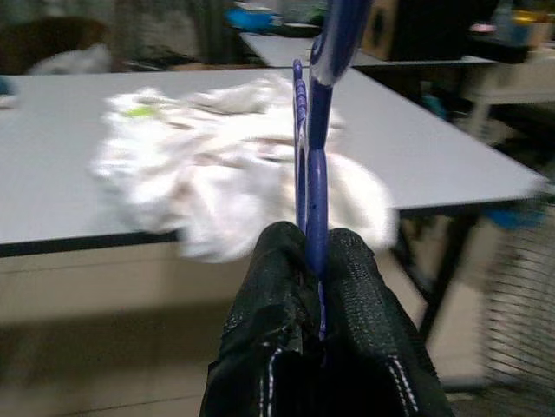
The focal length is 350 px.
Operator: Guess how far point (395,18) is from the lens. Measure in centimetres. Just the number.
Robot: 96.1
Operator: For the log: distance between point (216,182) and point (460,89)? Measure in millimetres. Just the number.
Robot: 1098
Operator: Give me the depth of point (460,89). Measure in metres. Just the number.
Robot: 1.146
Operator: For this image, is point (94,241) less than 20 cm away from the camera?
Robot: No.
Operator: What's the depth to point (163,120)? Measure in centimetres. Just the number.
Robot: 55.4
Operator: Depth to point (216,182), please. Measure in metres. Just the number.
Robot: 0.344
